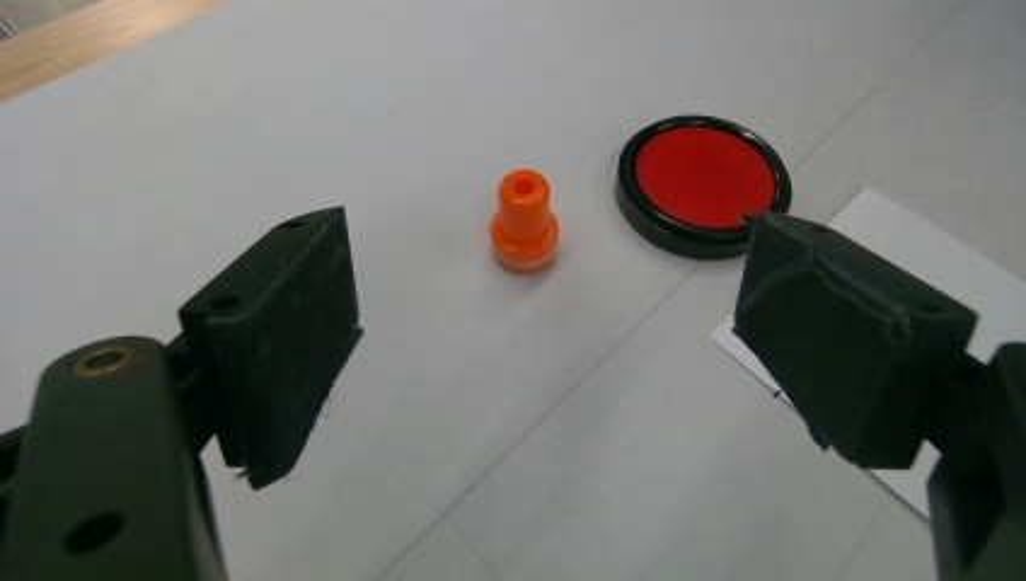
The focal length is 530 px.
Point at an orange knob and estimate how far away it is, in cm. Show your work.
Position in the image: (526, 223)
Edge pixels: (525, 170), (525, 272)
Size in the image = 272 − 170 = 102 px
True size ≈ 3.8 cm
Depth = focal length × true size / size in the image = 530 × 3.8 / 102 = 19.7 cm
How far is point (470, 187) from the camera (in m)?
0.225
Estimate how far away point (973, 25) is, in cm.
27.8
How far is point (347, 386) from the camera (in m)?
0.180
